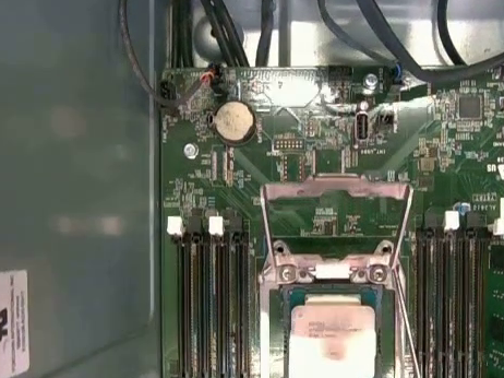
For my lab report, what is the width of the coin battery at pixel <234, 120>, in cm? 2.3 cm.
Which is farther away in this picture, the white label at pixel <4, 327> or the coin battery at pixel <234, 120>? The coin battery.
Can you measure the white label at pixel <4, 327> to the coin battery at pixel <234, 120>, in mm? 142 mm.
